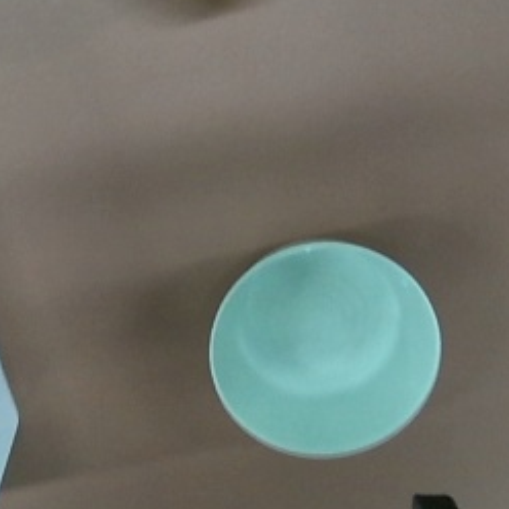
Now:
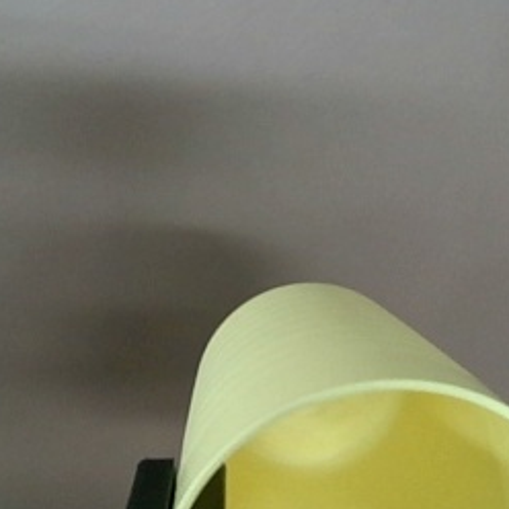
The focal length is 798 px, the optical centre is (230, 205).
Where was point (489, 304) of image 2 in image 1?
out of view
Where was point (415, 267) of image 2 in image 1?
out of view
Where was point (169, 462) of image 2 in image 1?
on the gripper
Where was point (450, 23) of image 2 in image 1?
out of view
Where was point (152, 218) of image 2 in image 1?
out of view
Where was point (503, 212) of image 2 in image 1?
out of view
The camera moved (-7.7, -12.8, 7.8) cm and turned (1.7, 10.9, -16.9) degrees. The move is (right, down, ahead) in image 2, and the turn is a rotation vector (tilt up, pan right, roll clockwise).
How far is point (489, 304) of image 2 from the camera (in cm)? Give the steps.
Match in image 1: out of view, so can't triangulate
Depth by eye ≈ 32.8 cm
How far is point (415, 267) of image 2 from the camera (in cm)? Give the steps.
Match in image 1: out of view, so can't triangulate
Depth by eye ≈ 32.0 cm
